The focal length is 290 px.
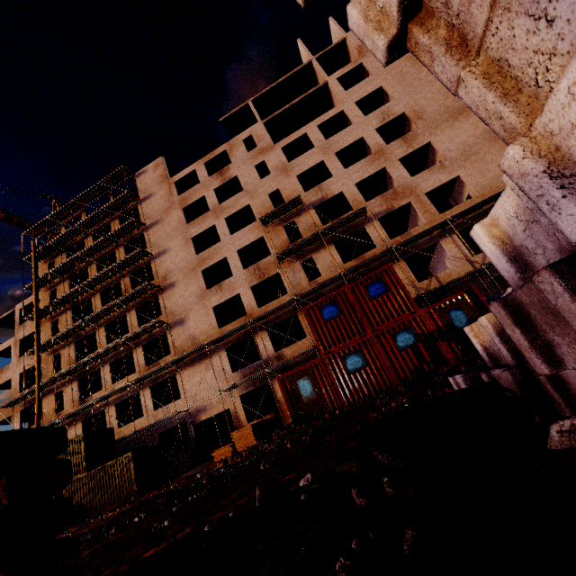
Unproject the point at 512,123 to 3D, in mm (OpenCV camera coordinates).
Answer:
(774, -566, 992)

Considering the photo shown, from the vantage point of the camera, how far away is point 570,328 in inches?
42.7

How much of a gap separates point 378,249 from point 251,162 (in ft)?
52.6

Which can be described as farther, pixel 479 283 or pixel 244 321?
pixel 244 321

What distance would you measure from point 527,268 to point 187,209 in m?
33.6

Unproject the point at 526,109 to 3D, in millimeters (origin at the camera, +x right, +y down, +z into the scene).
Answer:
(793, -595, 959)

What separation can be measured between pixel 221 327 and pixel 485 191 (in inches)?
942

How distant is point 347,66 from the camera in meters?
28.8

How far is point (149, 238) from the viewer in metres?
30.9

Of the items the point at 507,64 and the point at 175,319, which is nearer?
the point at 507,64

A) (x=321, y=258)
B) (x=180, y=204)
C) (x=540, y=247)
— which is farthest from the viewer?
(x=180, y=204)

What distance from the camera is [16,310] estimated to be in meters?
34.6

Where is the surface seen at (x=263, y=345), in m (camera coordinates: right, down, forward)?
(-2.00, 4.63, 23.33)

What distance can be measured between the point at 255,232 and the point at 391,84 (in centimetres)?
1851

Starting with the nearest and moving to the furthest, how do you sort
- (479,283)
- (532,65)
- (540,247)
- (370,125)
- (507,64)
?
(532,65) < (507,64) < (540,247) < (479,283) < (370,125)

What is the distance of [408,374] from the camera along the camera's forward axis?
12328mm

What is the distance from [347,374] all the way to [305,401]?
2343mm

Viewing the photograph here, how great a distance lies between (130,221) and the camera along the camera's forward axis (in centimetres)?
3002

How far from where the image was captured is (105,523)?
9.05m

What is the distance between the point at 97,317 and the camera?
94.4ft

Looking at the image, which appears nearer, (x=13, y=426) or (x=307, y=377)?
(x=307, y=377)

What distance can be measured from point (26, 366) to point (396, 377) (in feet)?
126

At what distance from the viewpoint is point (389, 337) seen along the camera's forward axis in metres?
13.0
